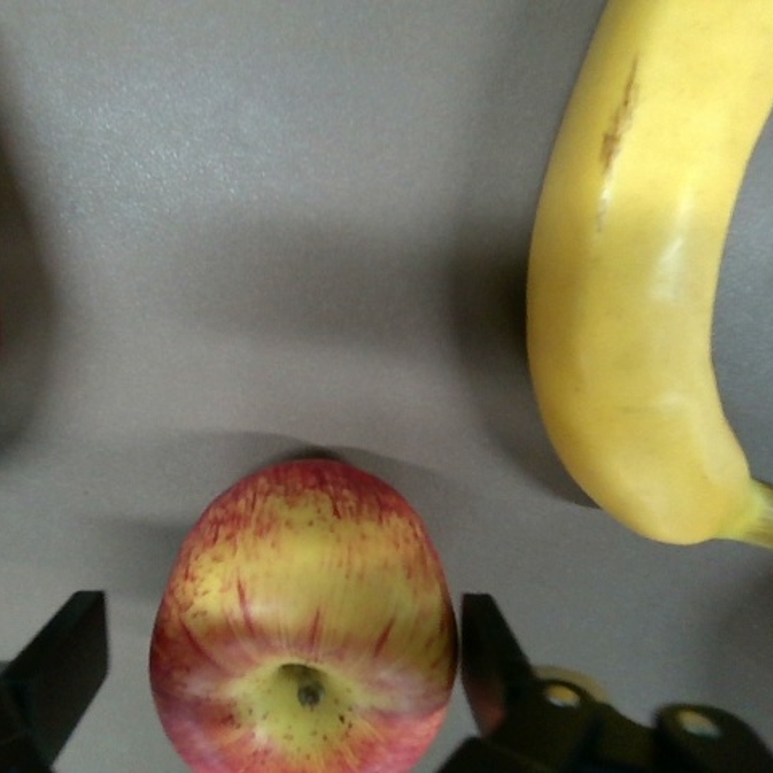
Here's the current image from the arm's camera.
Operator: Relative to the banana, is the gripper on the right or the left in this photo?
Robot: Left
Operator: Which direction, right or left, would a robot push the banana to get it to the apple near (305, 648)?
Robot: Left
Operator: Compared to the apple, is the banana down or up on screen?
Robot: Up
